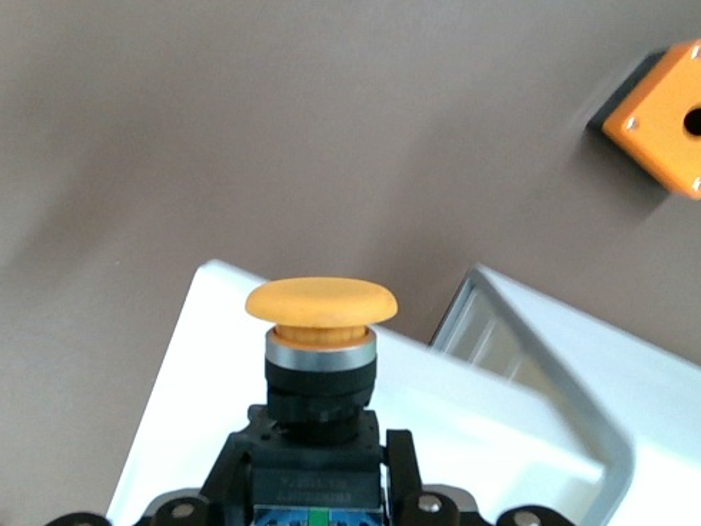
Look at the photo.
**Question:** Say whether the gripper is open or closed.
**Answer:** The gripper appears closed around the black body of the push button.

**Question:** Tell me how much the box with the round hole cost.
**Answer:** Can't tell from the photo.

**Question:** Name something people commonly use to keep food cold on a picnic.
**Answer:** A cooler with ice packs.

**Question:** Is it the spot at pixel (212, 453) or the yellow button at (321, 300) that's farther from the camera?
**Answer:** The spot at pixel (212, 453) sits farther back.

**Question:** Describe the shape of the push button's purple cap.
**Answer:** The cap is round and mushroom-shaped, but it is yellow-orange rather than purple.

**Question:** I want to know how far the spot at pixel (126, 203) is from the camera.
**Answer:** It's 46 cm away.

